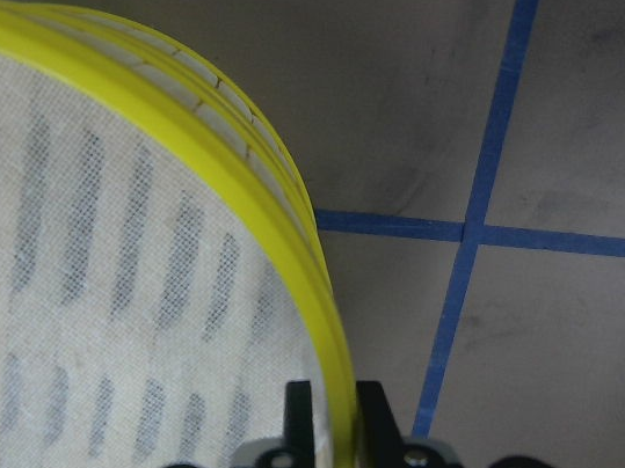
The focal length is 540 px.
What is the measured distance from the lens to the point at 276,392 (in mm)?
178

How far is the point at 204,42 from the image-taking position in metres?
0.214

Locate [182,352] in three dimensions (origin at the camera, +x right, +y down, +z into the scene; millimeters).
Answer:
(-44, 40, 182)

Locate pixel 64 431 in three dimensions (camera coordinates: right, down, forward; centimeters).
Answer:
(-8.9, 7.1, 19.1)

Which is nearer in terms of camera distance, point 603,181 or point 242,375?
point 242,375

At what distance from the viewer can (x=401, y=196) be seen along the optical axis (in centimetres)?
24.8

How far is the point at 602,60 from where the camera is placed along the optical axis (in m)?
0.236

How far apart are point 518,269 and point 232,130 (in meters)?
0.189

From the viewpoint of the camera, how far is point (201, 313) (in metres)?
0.176

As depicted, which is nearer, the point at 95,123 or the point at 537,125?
the point at 95,123

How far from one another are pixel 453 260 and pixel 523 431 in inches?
4.64

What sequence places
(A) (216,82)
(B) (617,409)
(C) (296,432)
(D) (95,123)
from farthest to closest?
(B) (617,409)
(A) (216,82)
(D) (95,123)
(C) (296,432)

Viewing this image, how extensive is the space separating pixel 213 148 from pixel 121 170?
0.184 feet

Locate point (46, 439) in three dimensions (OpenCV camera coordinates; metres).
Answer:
(-0.095, 0.074, 0.192)

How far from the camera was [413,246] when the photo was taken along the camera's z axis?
258mm

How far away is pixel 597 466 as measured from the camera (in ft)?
1.060

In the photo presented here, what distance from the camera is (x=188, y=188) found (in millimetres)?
157

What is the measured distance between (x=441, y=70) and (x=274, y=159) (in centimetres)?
11.2

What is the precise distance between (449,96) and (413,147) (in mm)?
27

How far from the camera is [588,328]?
0.287 meters

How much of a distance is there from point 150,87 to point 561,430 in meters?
0.300

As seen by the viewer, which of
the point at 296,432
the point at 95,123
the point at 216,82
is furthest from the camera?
the point at 216,82

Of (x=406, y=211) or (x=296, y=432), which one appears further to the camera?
(x=406, y=211)
